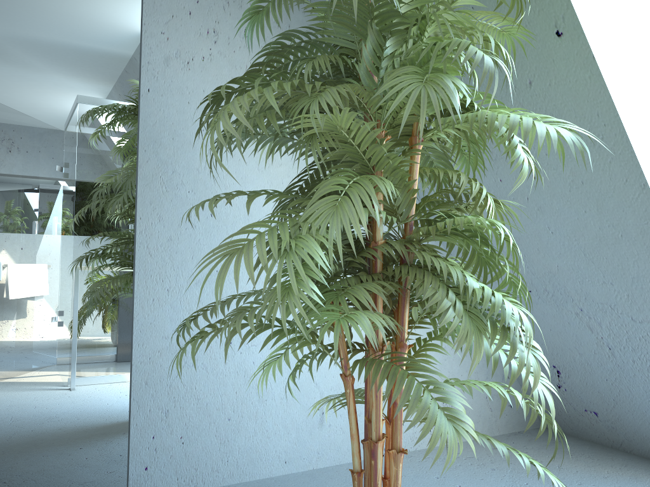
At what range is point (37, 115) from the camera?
6.46 feet

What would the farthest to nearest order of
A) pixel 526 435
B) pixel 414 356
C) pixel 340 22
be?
pixel 526 435, pixel 414 356, pixel 340 22

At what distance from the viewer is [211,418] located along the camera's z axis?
222cm

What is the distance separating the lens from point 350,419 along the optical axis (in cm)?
135

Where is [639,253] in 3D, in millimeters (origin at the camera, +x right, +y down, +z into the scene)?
(1118, 37, 2001)

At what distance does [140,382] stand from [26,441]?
408 millimetres

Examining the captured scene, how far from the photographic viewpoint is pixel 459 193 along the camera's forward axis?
4.52 feet

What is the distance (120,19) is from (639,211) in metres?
1.98

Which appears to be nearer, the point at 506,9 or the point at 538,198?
the point at 506,9

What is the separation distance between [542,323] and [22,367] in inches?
85.3

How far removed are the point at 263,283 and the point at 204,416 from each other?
58cm

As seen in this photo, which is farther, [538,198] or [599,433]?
[599,433]

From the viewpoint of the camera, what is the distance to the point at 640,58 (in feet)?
5.96

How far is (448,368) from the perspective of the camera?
9.30 ft

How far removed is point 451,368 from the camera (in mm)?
2845

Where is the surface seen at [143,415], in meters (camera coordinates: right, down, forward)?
(-0.68, 0.64, 2.10)

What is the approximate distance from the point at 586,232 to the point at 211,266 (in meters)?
1.45

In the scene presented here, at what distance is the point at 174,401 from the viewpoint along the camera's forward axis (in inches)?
84.9

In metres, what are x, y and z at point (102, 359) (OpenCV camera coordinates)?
(-0.81, 0.42, 2.05)

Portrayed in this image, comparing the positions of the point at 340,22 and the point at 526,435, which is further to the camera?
the point at 526,435

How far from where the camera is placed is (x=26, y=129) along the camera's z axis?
1.95m

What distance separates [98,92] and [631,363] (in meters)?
2.38

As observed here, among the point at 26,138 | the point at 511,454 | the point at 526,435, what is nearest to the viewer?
the point at 26,138
